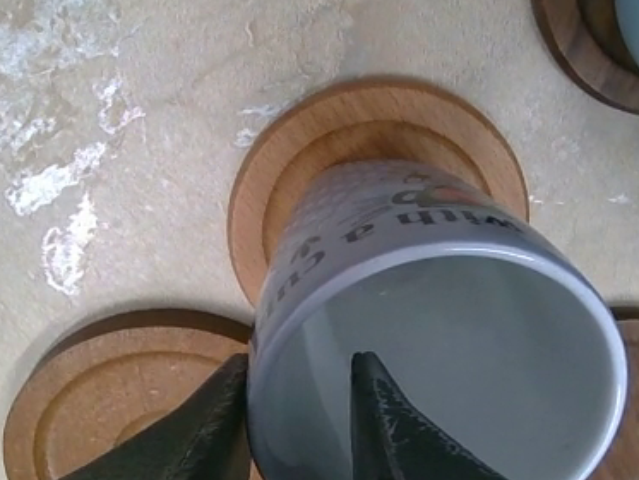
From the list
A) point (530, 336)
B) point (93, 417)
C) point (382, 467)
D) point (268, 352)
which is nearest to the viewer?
point (382, 467)

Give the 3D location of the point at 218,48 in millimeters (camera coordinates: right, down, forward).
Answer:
(-27, -52, 183)

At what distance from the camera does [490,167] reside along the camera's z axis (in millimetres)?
191

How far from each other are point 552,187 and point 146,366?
13.8 cm

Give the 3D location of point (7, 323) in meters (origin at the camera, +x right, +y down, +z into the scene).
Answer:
(-0.099, 0.026, 0.213)

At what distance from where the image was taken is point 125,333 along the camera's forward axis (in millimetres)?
204

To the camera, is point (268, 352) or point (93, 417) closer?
point (268, 352)

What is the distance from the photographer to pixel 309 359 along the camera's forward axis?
158 mm

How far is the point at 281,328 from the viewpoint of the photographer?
0.107 meters

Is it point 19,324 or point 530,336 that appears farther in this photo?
point 19,324

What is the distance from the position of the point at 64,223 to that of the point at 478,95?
5.01 inches

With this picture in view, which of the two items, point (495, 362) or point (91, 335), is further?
point (91, 335)

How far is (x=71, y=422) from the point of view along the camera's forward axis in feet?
0.717

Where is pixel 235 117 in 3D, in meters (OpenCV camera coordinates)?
(-0.024, -0.034, 0.190)

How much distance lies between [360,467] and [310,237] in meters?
0.043

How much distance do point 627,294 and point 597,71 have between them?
78mm

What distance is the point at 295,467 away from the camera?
0.126m

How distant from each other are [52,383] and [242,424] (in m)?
0.118

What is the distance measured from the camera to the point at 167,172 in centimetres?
19.6

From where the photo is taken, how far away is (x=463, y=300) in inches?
6.72

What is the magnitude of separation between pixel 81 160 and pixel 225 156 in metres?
0.041

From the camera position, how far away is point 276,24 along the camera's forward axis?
0.593 ft

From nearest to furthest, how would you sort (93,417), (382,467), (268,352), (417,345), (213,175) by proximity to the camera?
(382,467)
(268,352)
(417,345)
(213,175)
(93,417)
